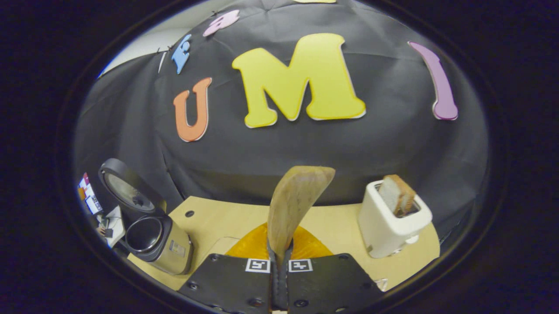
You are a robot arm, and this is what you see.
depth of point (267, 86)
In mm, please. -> Estimated at 357 millimeters.
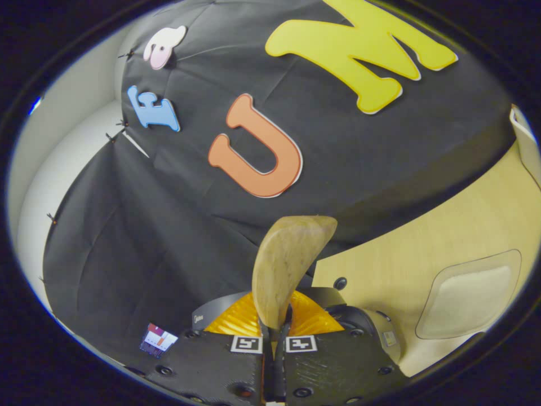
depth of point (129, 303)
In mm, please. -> Estimated at 758 millimeters.
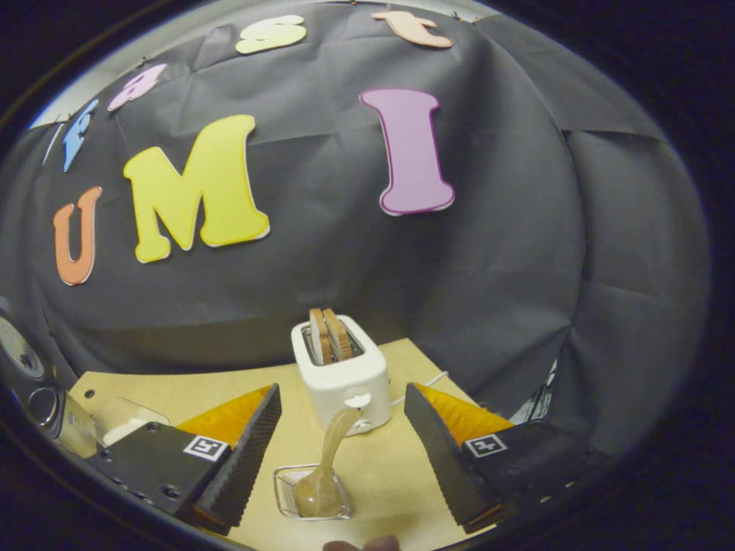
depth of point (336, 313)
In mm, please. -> Estimated at 533 millimeters.
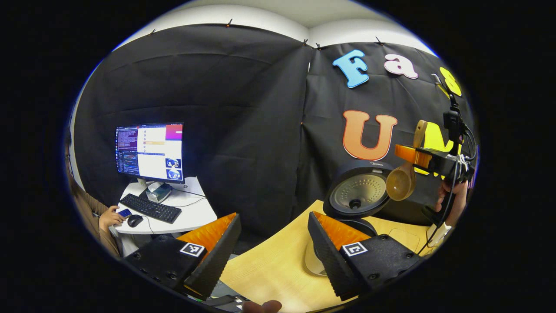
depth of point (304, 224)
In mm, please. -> Estimated at 555 millimeters.
